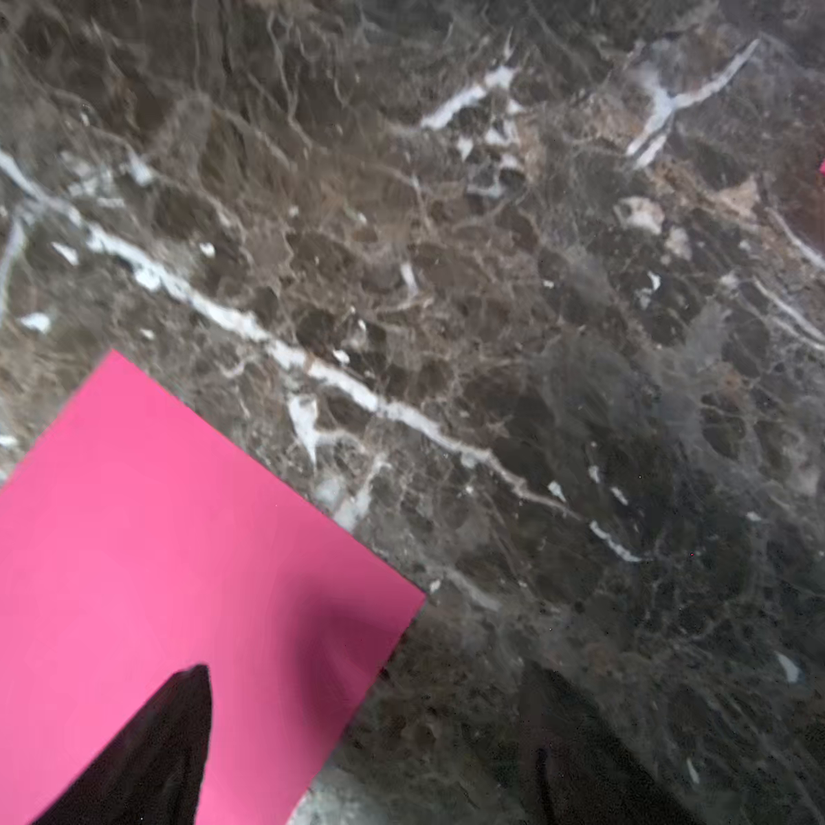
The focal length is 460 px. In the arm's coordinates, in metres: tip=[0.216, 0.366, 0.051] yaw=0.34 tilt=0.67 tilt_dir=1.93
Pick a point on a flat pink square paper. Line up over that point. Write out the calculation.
Flat pink square paper: pixel (134, 594)
Where the gripper would land: (362, 643)
Offset right in the picture ~ -0.066 m
Offset up in the picture ~ 0.013 m
Picture right, in the arm's axes = (cos(yaw), sin(yaw)) = (cos(0.34), sin(0.34)) = (0.943, 0.333)
Picture up, in the arm's axes = (-sin(yaw), cos(yaw)) = (-0.333, 0.943)
Move = offset right * picture right + offset up * picture up = -0.066 * (0.943, 0.333) + 0.013 * (-0.333, 0.943) = (-0.067, -0.010) m
Target = tip + move = (0.216, 0.366) + (-0.067, -0.010) = (0.149, 0.356) m
Distance to move = sqrt((-0.067)**2 + (-0.010)**2) = 0.068 m
Lined up already (within 0.02 m)? 0.068 >= 0.02, so no
